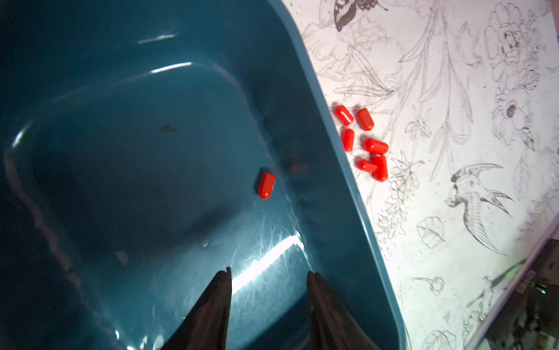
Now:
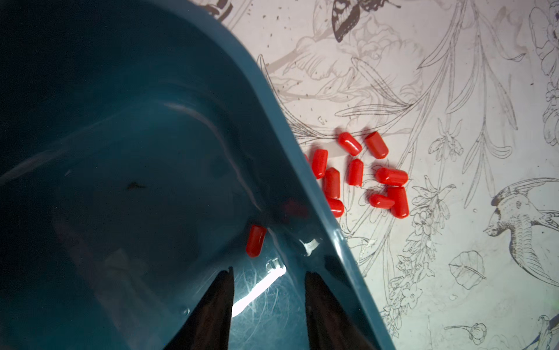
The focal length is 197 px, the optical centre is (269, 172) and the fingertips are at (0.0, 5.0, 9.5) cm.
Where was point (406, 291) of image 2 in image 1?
[383, 245]
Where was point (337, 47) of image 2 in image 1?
[337, 36]
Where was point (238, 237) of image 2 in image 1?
[252, 181]
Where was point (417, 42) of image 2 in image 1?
[399, 40]
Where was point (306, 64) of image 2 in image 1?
[312, 46]
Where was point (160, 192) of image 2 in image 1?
[190, 136]
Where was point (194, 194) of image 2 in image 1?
[219, 140]
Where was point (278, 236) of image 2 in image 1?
[285, 183]
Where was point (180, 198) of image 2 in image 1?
[207, 142]
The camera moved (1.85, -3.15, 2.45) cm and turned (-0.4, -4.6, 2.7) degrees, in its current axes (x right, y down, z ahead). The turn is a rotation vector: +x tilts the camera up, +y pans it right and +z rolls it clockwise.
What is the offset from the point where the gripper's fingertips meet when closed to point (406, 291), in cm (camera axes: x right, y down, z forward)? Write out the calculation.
Same point in image 1: (383, 245)
Lens distortion: small
Corrected for the turn = (383, 245) rotated by (0.4, 4.6, -2.7) degrees = (408, 241)
Disparity in y = 241 - 291 = -50 px
Pixels from centre = 241 - 172 = 69 px
Depth = (focal length × move down - pixels from centre × move ahead) / disparity = (197 × (-3.15) - 69 × 2.45) / (-50) = (-620.55 - 169.05) / (-50) = -789.6 / (-50) = 15.8 cm
Right of the camera ≈ 11.1 cm
Down from the camera ≈ 9.0 cm
Offset = (right, down, depth) - fingertips = (11.1, 9.0, 15.8) - (0.0, 5.0, 9.5) = (11.1, 4.0, 6.3) cm
Between the fingers? no
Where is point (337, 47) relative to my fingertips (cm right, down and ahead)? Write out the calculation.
Same point in image 1: (337, 36)
Lens distortion: small, but non-square pixels can throw off triangulation
Depth by eye ≈ 13.8 cm
Right of the camera ≈ 4.8 cm
Down from the camera ≈ -8.2 cm
Offset = (right, down, depth) - fingertips = (4.8, -8.2, 13.8) - (0.0, 5.0, 9.5) = (4.8, -13.2, 4.3) cm
Between the fingers? no
